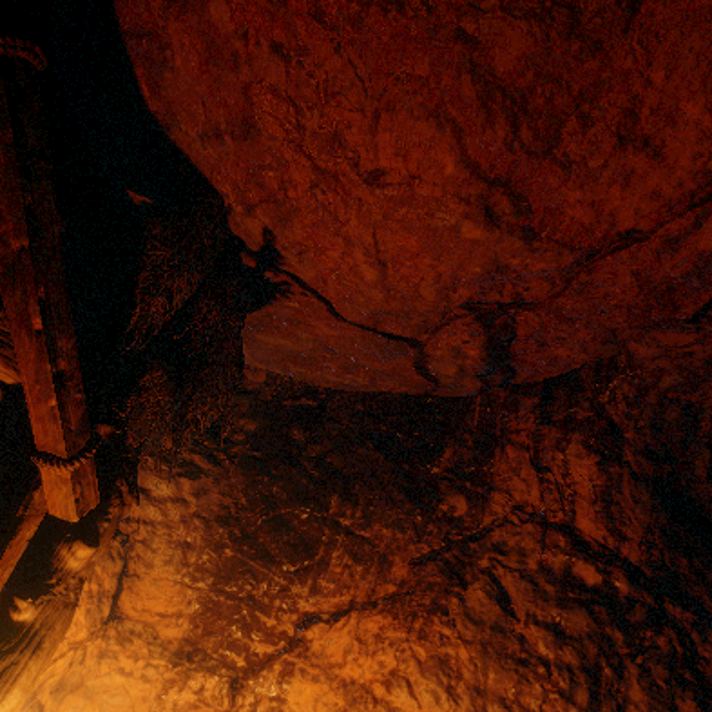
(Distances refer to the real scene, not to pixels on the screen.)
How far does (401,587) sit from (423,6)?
3.17 m

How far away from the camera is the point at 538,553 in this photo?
361 centimetres

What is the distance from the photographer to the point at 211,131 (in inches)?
115

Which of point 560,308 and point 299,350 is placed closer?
point 560,308

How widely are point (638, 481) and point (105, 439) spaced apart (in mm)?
3009

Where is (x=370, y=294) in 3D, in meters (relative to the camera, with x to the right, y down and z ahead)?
(0.07, -0.34, 3.53)

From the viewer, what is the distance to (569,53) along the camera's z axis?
6.96ft

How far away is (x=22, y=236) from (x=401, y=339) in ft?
7.75

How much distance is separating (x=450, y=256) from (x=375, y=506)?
2.04m

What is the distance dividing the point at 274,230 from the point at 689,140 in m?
1.91

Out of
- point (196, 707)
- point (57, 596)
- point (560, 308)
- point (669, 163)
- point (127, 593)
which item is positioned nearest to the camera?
point (669, 163)

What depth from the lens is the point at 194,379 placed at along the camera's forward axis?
3.24 m

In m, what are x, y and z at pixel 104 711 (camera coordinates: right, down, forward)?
(-1.75, 2.47, 3.58)

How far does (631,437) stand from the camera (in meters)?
3.49

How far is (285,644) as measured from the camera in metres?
3.81

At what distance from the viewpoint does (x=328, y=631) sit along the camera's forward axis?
379 centimetres

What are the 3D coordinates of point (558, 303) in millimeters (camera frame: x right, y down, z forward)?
(1051, -249, 3246)

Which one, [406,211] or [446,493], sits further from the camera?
[446,493]

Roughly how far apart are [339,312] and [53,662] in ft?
9.46

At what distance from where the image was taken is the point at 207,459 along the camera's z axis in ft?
14.7

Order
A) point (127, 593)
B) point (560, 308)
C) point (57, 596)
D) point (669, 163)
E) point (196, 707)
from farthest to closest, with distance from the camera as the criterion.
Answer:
point (127, 593)
point (196, 707)
point (560, 308)
point (57, 596)
point (669, 163)

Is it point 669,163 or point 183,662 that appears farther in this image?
point 183,662

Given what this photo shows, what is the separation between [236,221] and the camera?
3.34 m
